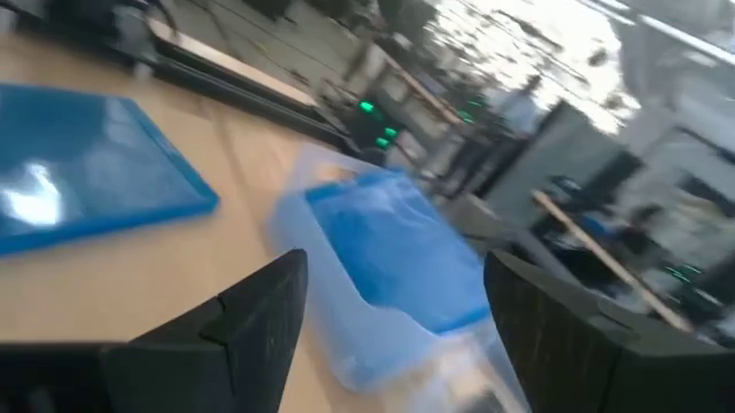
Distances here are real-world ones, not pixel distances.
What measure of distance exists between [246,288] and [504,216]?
3.724 meters

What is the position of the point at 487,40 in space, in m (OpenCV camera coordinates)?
(1.209, -1.647, 3.697)

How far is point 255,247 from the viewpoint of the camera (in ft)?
1.007

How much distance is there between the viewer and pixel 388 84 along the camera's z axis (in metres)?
4.186

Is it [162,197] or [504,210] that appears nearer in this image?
[162,197]

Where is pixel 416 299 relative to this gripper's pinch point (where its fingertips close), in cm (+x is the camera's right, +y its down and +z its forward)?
(2.7, 5.4, 17.4)

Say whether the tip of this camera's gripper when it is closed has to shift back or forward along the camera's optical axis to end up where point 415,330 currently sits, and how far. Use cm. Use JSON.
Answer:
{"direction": "forward", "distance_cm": 12.2}

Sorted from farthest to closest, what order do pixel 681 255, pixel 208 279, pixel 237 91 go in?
pixel 681 255, pixel 237 91, pixel 208 279

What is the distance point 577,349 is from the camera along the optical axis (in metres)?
0.071

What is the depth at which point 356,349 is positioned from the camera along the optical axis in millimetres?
249

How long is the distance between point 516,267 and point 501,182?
3706 millimetres

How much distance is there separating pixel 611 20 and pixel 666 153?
1.244 metres

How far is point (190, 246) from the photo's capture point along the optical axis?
26.3 cm

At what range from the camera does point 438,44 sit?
394.8cm

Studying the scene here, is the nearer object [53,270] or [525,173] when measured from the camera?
[53,270]

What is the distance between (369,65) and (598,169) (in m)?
2.630

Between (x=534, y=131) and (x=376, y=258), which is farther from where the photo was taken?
(x=534, y=131)

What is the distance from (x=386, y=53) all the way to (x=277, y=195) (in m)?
4.207

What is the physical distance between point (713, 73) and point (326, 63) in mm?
3689

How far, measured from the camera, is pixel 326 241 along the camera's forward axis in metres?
0.280

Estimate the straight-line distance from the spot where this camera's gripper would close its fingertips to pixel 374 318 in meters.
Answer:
0.141

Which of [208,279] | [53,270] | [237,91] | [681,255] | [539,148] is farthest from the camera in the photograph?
[539,148]

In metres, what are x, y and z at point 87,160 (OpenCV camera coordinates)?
(-0.192, -0.031, 0.254)

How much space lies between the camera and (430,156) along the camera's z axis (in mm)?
3683

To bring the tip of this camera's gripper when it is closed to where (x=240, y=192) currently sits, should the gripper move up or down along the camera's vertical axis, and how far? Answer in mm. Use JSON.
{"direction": "up", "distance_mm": 31}

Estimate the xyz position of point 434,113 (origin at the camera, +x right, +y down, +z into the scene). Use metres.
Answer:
(0.685, -0.931, 3.745)

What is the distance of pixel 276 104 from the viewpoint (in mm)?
548
